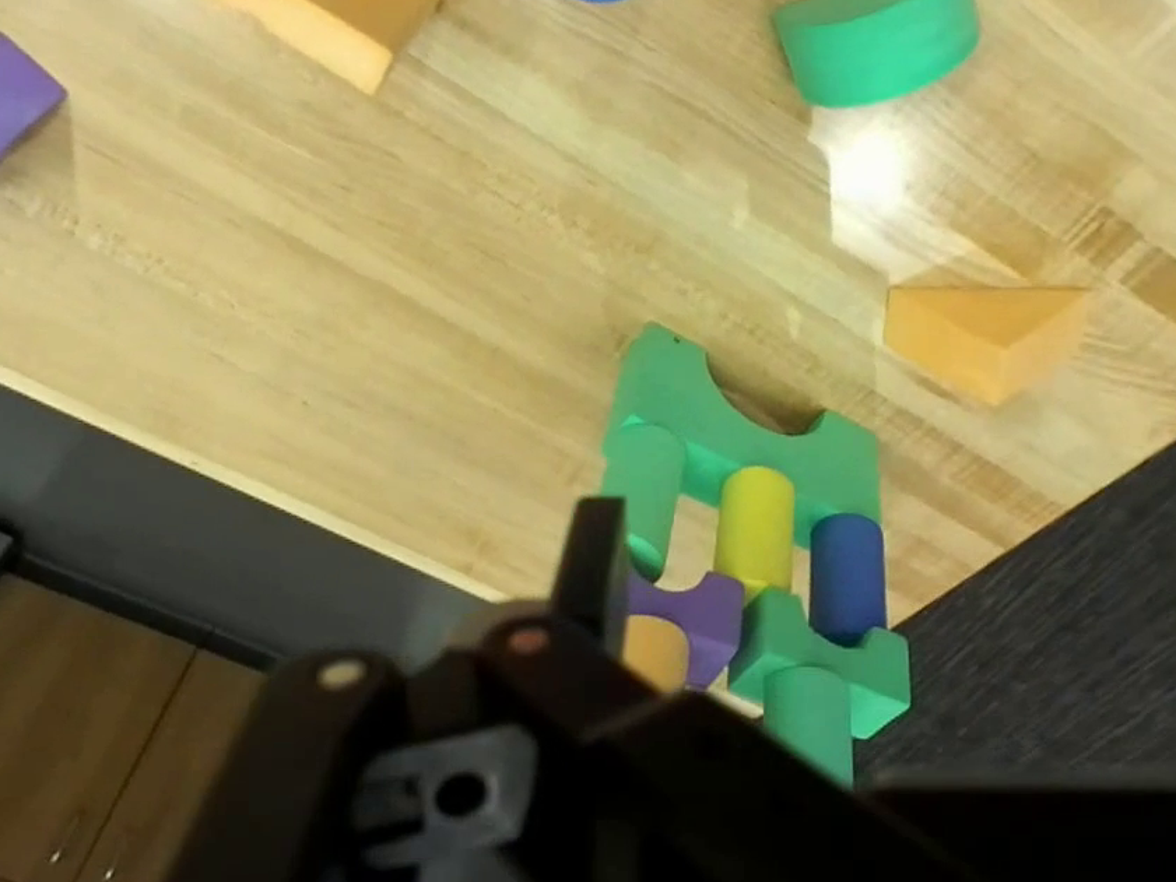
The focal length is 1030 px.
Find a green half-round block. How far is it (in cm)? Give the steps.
Location: (883, 34)
Opposite edges: (792, 68), (974, 5)
Size in pixels = √((974 - 792)² + (68 - 5)²) = 193 px
Actual size ≈ 7.7 cm
Distance = focal length · actual size / size in pixels = 1030 · 7.7 / 193 = 41.1 cm
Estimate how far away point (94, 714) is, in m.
2.73
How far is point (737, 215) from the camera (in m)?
0.51
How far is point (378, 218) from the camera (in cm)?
53.0
